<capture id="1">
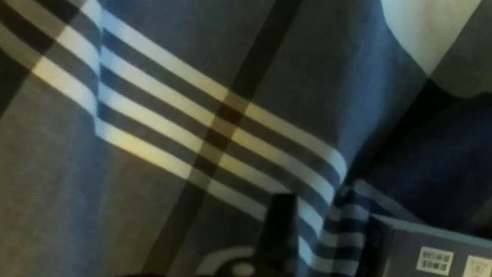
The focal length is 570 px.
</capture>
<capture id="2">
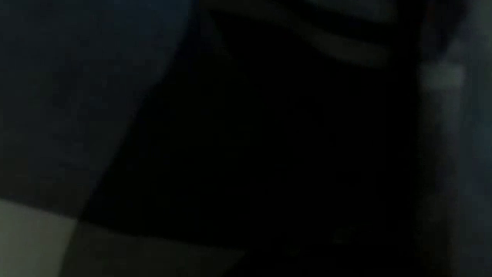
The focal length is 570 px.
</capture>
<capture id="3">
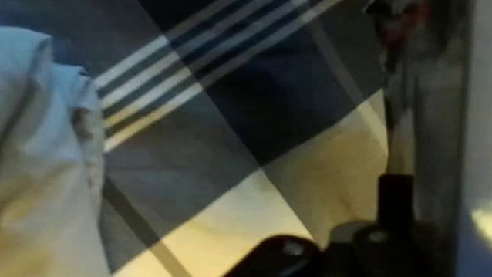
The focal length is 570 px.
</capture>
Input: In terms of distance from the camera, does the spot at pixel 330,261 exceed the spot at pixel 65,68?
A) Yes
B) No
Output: B)
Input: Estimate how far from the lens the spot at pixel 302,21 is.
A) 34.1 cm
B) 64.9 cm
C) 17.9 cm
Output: A)
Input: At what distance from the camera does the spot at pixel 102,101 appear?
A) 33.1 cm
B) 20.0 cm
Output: A)
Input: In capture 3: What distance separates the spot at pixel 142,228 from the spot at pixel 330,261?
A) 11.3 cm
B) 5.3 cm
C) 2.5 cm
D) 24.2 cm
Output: D)
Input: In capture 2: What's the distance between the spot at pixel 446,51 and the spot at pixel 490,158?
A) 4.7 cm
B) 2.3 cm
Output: B)
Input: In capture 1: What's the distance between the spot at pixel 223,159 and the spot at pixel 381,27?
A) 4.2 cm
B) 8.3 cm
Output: B)
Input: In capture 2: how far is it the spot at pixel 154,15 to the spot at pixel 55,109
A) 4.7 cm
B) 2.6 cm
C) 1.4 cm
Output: B)
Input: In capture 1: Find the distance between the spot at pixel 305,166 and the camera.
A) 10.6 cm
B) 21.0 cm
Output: B)
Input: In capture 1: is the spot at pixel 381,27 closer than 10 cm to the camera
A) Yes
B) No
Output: B)
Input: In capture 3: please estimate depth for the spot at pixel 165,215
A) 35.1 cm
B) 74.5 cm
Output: A)
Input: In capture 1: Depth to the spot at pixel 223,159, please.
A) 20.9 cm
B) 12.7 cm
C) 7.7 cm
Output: A)
